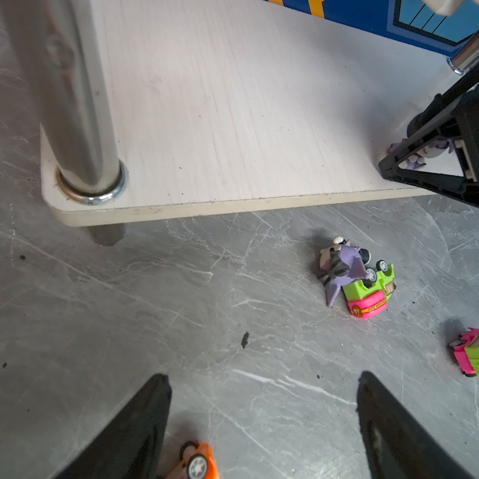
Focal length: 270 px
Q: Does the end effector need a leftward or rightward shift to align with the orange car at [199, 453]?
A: Left
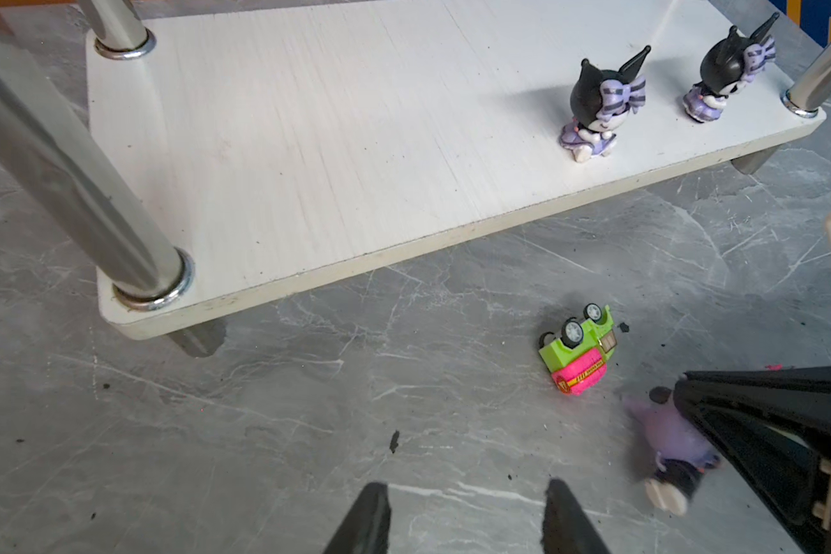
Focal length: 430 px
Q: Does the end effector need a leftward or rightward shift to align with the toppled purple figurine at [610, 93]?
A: Right
